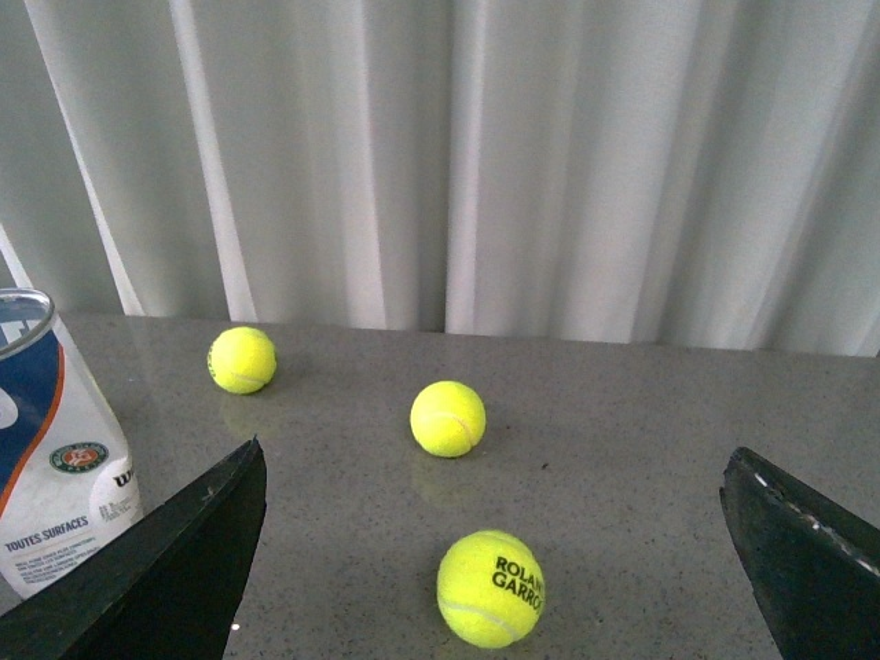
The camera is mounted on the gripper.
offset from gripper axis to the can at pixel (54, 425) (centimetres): left 19.8, down 10.1
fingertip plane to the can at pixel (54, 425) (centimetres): 13.2
